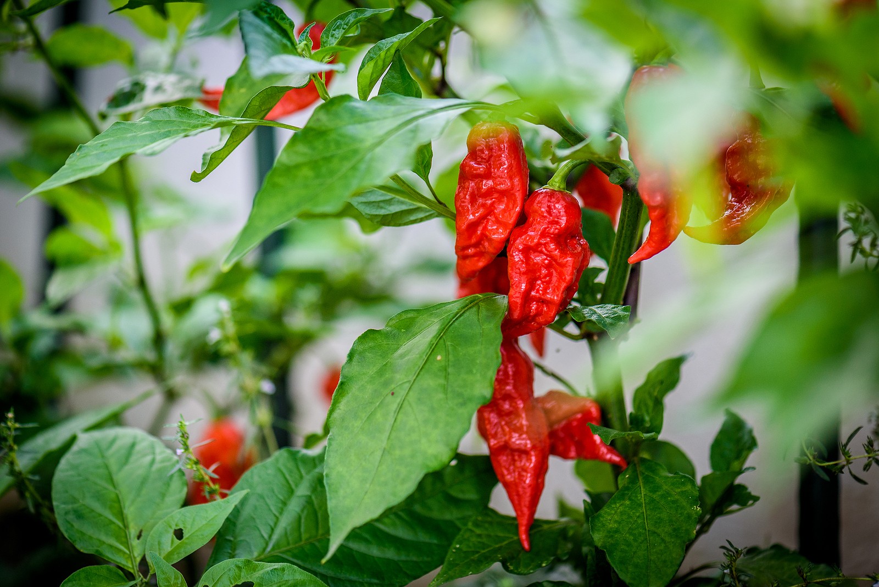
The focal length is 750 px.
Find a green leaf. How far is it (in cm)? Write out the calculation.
Pixel: (138, 142)
Edge pixels: (24, 198), (273, 122)
Size in the image = sqrt((273 - 24)**2 + (198 - 122)**2) = 260 px
Real size ~ 7.0 cm
Depth = focal length * real size / size in the image = 750 * 7.0 / 260 = 20.2 cm
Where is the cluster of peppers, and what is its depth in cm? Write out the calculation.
Pixel: (528, 311)
Edge pixels: (500, 125), (528, 547)
Size in the image = sqrt((528 - 500)**2 + (547 - 125)**2) = 423 px
Real size ~ 12.4 cm
Depth = focal length * real size / size in the image = 750 * 12.4 / 423 = 22.0 cm
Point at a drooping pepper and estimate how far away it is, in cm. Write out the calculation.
Pixel: (517, 436)
Edge pixels: (506, 337), (527, 548)
Size in the image = sqrt((527 - 506)**2 + (548 - 337)**2) = 212 px
Real size ~ 6.8 cm
Depth = focal length * real size / size in the image = 750 * 6.8 / 212 = 24.1 cm
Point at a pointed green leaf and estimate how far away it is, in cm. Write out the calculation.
Pixel: (407, 403)
Edge pixels: (329, 553), (483, 294)
Size in the image = sqrt((483 - 329)**2 + (553 - 294)**2) = 301 px
Real size ~ 7.9 cm
Depth = focal length * real size / size in the image = 750 * 7.9 / 301 = 19.7 cm
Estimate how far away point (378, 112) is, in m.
0.18
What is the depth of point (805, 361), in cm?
12.6
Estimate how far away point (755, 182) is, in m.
0.20
